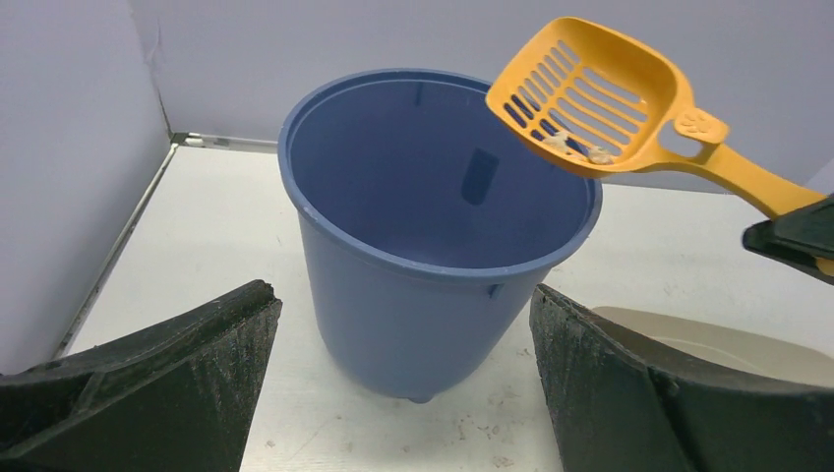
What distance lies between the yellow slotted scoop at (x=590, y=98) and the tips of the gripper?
220 mm
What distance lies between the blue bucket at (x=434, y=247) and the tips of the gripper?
399 mm
